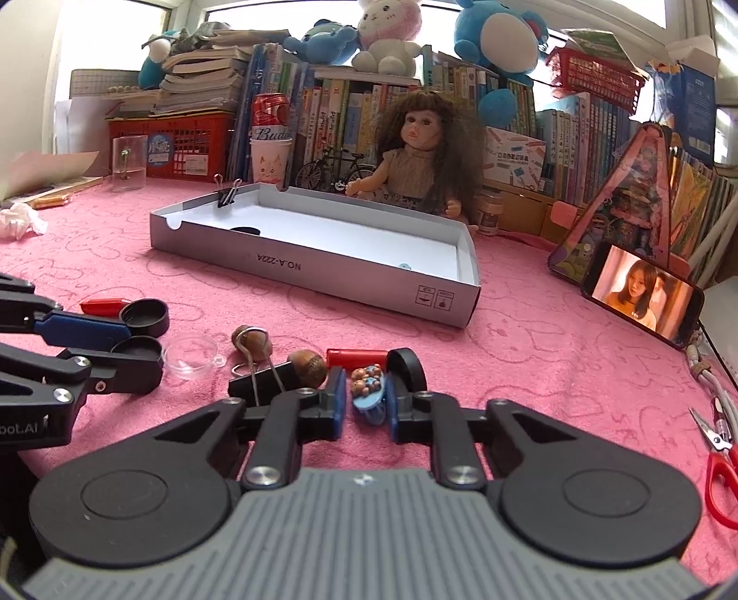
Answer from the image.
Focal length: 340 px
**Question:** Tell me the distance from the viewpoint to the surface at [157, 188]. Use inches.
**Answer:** 21.3

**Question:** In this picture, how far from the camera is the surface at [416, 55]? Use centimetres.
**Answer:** 56.2

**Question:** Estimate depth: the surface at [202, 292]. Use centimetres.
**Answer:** 23.6

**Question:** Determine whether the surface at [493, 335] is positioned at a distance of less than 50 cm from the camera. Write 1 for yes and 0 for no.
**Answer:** 1

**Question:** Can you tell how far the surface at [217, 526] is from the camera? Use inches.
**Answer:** 1.6

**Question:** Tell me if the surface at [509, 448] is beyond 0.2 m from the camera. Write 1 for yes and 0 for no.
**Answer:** 0

